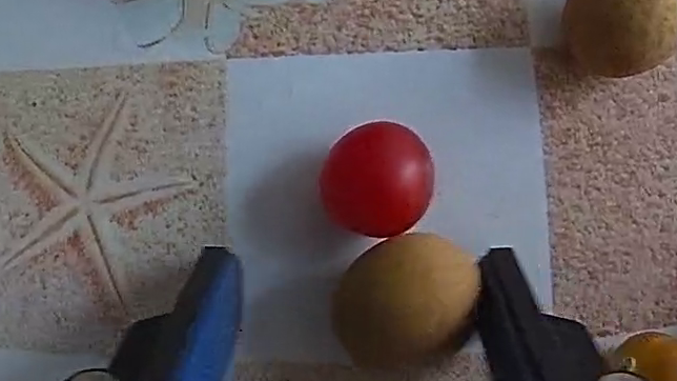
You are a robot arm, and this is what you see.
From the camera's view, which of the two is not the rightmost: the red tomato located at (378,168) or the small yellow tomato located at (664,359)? The red tomato.
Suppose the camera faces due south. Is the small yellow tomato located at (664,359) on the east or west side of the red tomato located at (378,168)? West.
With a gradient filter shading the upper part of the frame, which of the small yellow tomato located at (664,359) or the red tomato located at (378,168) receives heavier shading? The red tomato.
